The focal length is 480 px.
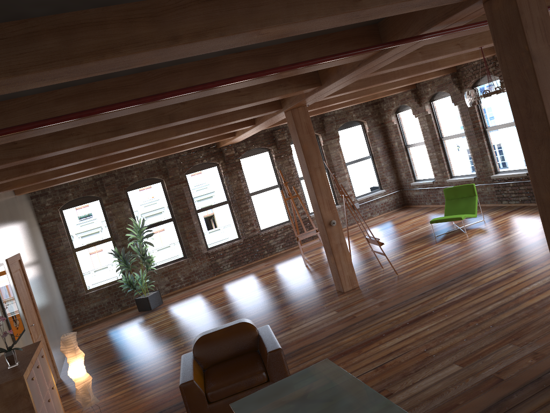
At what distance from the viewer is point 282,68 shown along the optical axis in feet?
12.1

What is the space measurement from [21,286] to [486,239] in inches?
300

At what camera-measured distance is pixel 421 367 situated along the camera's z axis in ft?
15.5

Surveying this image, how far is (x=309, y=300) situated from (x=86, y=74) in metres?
6.03

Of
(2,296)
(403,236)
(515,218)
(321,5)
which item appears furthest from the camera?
(403,236)

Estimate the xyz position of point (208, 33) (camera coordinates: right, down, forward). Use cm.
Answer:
(-37, -84, 266)

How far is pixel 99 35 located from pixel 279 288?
24.0 ft

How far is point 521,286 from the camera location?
593 cm

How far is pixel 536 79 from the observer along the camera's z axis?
346 centimetres

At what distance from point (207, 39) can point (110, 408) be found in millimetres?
5140

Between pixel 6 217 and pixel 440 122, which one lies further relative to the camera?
pixel 440 122

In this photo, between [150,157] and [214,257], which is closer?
[150,157]

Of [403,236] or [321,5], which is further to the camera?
[403,236]

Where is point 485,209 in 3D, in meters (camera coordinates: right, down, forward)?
(4.67, 0.57, 10.57)

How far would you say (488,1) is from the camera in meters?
3.65

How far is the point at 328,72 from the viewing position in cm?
590

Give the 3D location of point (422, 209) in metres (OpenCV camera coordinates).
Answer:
(3.93, 0.68, 12.70)

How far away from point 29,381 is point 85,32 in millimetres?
3349

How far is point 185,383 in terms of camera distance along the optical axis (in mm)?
4595

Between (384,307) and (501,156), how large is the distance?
559 cm

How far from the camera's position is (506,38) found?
3.60m

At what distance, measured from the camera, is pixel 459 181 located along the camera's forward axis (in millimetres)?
11530

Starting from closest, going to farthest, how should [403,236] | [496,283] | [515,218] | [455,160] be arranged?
1. [496,283]
2. [515,218]
3. [403,236]
4. [455,160]
